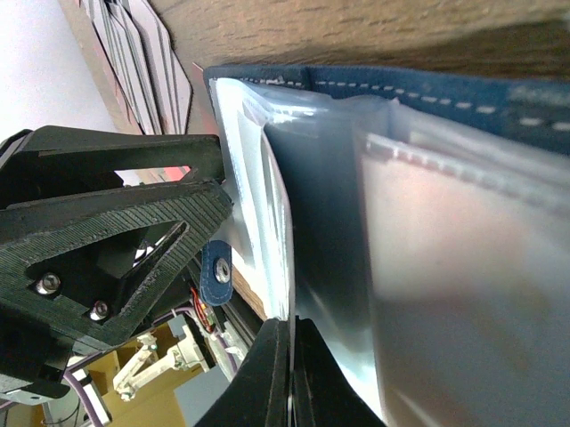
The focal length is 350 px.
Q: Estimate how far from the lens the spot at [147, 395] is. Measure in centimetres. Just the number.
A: 394.4
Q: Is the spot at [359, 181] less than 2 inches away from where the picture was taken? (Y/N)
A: N
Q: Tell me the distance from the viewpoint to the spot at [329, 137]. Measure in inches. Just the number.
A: 2.7
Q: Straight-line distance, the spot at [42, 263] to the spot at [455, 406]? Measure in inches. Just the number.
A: 4.9
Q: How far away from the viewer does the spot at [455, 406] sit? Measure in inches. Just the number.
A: 3.0
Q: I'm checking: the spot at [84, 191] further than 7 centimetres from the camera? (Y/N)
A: Y
